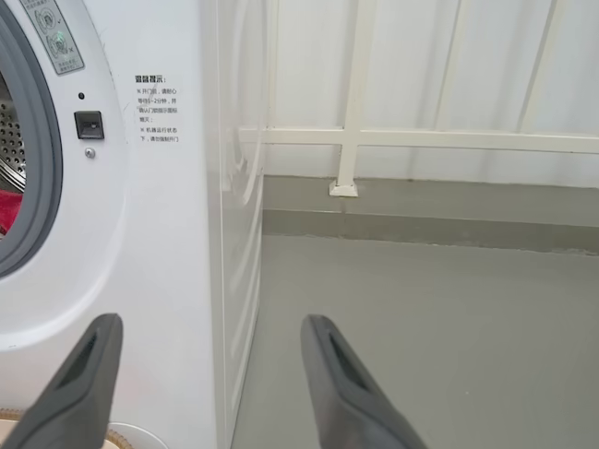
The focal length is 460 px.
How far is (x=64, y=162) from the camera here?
350 millimetres

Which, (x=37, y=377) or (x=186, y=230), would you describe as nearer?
(x=186, y=230)

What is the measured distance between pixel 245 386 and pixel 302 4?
861mm

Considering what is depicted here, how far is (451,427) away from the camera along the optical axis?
690 mm

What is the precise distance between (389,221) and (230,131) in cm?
85.3

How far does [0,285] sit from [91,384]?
43.7 cm

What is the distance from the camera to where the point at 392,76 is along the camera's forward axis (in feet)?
3.910

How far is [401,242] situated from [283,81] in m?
0.496

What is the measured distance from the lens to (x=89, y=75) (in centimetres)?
31.7

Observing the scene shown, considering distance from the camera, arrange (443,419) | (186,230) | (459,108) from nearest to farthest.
(186,230) < (443,419) < (459,108)

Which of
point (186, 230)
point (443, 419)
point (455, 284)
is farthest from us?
point (455, 284)

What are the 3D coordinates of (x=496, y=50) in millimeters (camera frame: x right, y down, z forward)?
(432, -392, 1168)

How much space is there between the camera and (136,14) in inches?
11.22

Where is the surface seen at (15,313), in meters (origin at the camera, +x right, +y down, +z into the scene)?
(-0.296, 0.094, 0.424)

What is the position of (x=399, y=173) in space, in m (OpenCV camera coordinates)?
(0.264, -0.138, 1.372)

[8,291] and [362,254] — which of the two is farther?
[362,254]

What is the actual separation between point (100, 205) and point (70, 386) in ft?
1.080

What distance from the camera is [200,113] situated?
12.40 inches

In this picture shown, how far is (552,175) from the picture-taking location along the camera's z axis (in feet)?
4.502

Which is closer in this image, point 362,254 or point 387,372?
point 387,372

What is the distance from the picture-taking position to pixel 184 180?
0.336 meters

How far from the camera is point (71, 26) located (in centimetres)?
30.2

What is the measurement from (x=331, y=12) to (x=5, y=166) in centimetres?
79.2
